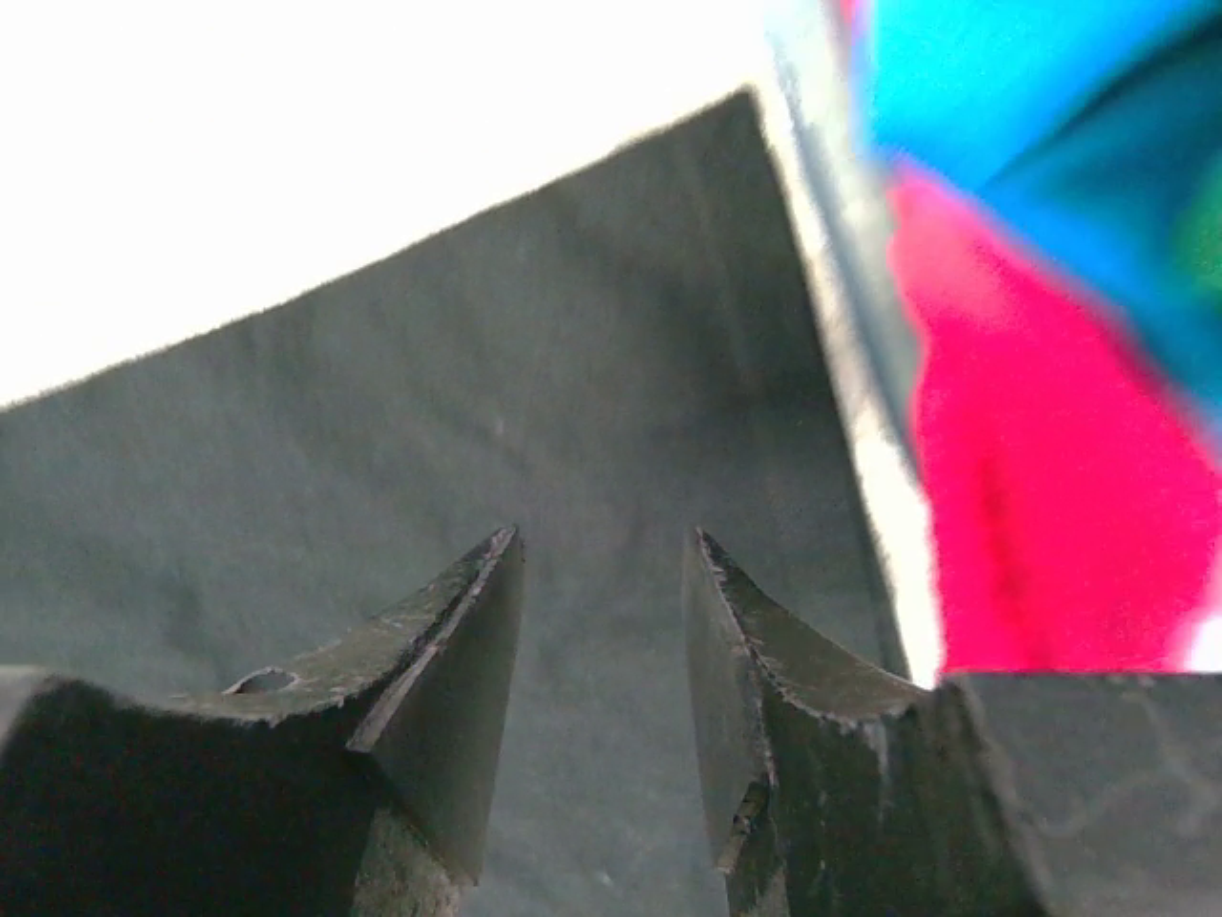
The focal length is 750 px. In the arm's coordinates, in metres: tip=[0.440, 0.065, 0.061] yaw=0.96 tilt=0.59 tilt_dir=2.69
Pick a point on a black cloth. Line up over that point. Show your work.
Black cloth: pixel (587, 367)
Spot straight below the gripper: (627, 472)
Error right in the image ≈ -0.010 m
Error up in the image ≈ 0.028 m
Image right, in the arm's axes = (cos(yaw), sin(yaw)) = (cos(0.96), sin(0.96)) = (0.574, 0.819)
Image up, in the arm's axes = (-sin(yaw), cos(yaw)) = (-0.819, 0.574)
Move = error right × image right + error up × image up = -0.010 × (0.574, 0.819) + 0.028 × (-0.819, 0.574) = (-0.029, 0.008) m
Target = tip + move = (0.440, 0.065) + (-0.029, 0.008) = (0.411, 0.073) m
Length of the move = √((-0.029)² + 0.008²) = 0.030 m
Already lined up (within 0.02 m)? 0.030 ≥ 0.02, so no
